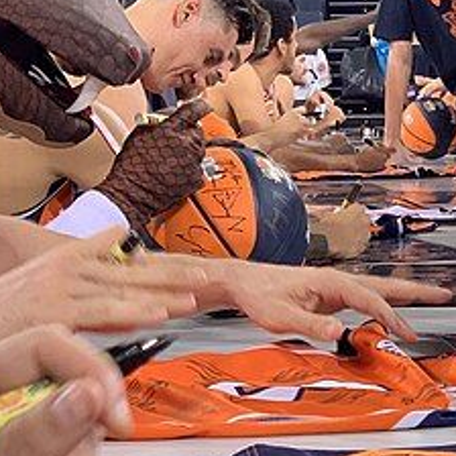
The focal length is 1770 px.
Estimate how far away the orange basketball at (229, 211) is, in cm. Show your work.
Edges: (149, 231), (309, 231)
Physical size ≈ 22.3 cm
Size in the image = 309 - 149 = 160 px
Depth = focal length × physical size / size in the image = 1770 × 22.3 / 160 = 246.7 cm
